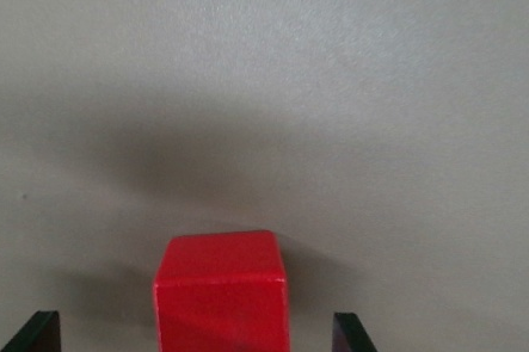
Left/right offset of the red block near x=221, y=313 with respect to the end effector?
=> Right: 8 millimetres
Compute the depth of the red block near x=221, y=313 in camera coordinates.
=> 171 millimetres
